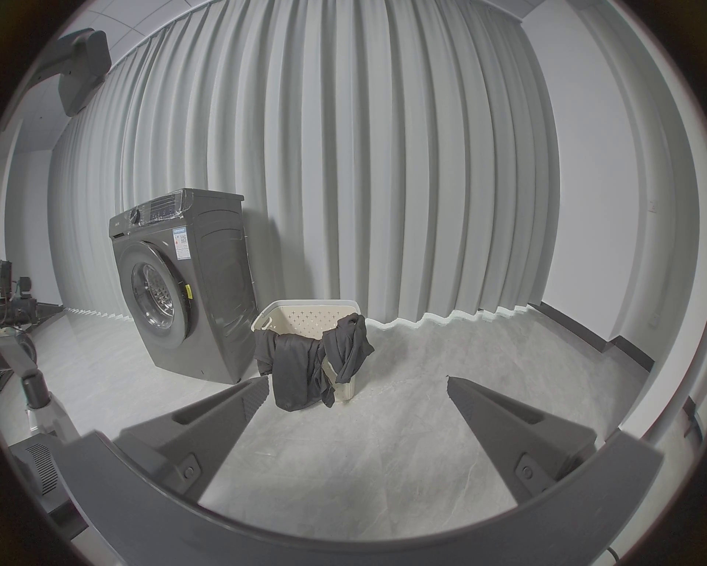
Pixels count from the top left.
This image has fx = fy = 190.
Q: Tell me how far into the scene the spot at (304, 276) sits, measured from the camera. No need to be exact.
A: 46 inches.
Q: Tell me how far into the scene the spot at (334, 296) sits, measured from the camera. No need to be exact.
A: 46 inches.
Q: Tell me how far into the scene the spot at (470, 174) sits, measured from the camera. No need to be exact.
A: 38 inches.
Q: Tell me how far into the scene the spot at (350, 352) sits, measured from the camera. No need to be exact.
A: 22 inches.
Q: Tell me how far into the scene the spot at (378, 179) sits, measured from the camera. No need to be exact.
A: 39 inches.
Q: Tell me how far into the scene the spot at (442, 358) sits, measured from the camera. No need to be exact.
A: 36 inches.
